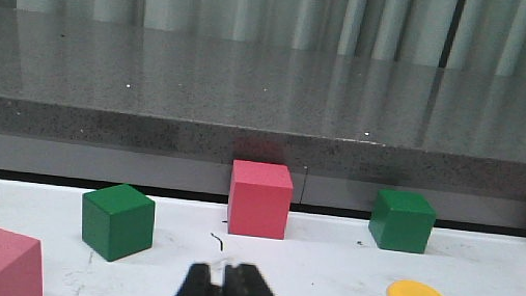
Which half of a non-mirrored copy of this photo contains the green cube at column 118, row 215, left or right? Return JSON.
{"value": "left"}
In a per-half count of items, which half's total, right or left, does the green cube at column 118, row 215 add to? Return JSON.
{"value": "left"}
